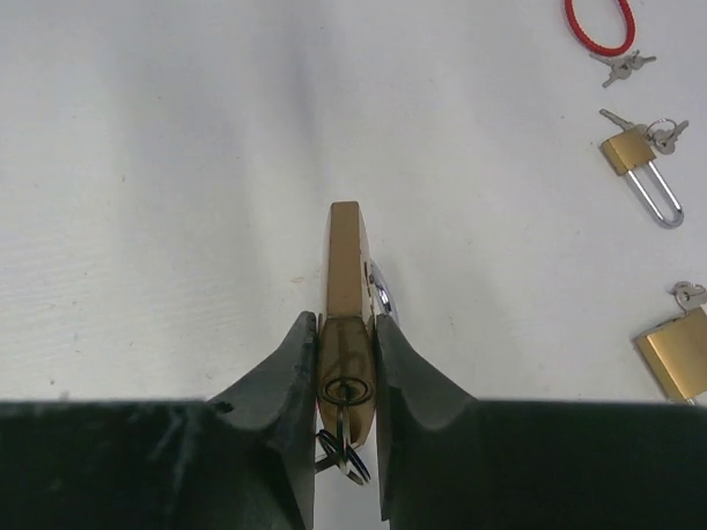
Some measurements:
### Please report the distance between the lens and point (172,168).
~25.2 centimetres

### Which is nearest the camera out of point (20,341) and point (595,397)?
Point (20,341)

### depth from camera for point (431,319)
~24.7 centimetres

### i need the depth for point (22,100)
~25.1 centimetres

### Checking: how far is point (595,397) from point (172,168)?
~26.8 centimetres

